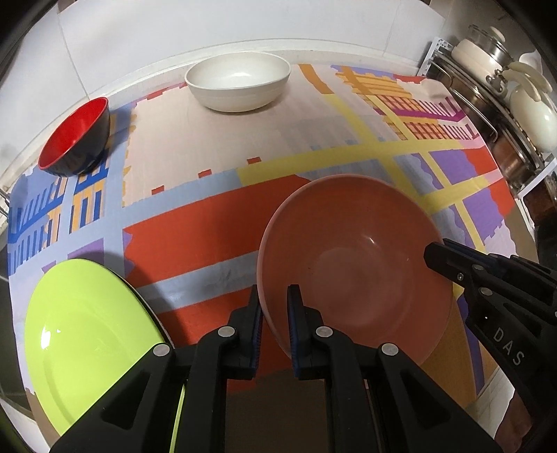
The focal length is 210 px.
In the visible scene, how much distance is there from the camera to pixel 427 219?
0.381 feet

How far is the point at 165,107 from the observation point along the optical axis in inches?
8.62

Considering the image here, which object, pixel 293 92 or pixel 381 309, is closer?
pixel 381 309

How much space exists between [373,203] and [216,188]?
5.01 inches

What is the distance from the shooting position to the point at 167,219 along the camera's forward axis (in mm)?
164

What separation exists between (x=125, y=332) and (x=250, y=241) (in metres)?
0.12

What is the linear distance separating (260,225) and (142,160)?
0.15m

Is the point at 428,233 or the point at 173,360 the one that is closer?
the point at 173,360

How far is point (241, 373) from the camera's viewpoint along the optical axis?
63 mm

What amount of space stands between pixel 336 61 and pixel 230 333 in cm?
43.1

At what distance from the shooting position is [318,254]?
14.4 centimetres

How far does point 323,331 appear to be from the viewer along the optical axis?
0.07 metres

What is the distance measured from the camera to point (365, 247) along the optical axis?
147 mm

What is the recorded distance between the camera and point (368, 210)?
0.14 m

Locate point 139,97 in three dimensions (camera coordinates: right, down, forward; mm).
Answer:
(-207, -211, 221)

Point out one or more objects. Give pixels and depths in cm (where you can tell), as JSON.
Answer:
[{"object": "white bowl", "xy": [238, 82], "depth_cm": 23.6}, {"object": "terracotta bowl", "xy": [355, 265], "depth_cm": 14.6}, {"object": "lime green plate", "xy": [87, 335]}]

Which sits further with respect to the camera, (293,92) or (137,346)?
(293,92)

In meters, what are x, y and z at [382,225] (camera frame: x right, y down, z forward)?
(0.076, -0.008, 0.140)
